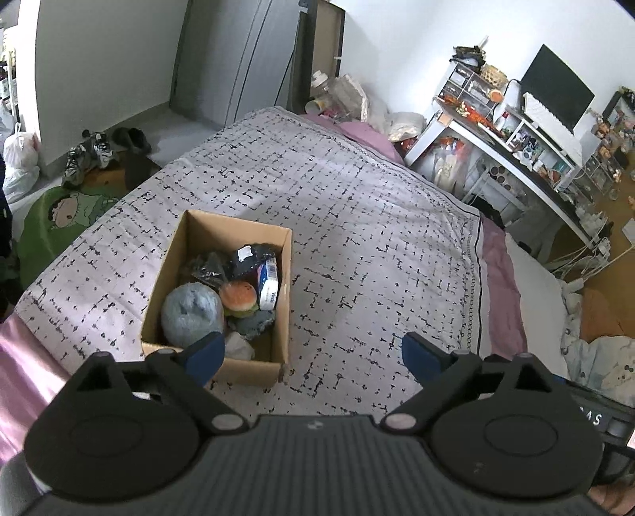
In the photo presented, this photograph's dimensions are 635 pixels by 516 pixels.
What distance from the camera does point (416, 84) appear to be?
1.044 metres

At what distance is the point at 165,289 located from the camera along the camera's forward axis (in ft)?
1.030

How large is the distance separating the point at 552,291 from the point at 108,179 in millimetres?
1785

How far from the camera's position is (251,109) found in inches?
54.36

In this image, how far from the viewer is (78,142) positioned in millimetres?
972

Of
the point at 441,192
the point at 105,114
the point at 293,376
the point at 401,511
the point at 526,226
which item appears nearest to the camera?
the point at 401,511

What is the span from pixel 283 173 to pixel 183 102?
4.392ft

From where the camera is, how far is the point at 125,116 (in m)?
1.196

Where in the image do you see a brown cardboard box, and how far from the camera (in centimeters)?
[199,234], 39.5 centimeters

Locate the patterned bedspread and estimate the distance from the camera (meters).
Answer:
[357,222], 0.590 meters

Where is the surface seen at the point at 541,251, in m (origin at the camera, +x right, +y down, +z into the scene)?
(1.188, -0.070, 1.206)

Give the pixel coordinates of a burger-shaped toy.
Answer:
(238, 298)

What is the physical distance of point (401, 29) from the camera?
2.962ft

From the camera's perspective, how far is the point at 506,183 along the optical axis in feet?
3.465

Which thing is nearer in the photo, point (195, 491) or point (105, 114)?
point (195, 491)

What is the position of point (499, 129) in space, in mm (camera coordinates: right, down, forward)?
(761, -552, 947)

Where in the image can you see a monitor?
(556,99)

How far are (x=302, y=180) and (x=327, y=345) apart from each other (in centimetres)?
38.4

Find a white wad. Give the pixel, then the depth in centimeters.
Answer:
[238,347], 32.5 centimeters

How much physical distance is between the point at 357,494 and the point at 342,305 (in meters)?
0.416

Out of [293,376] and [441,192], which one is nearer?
[293,376]

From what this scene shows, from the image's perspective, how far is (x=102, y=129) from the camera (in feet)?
3.578

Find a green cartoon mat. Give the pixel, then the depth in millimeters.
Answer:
[68, 210], 842 millimeters
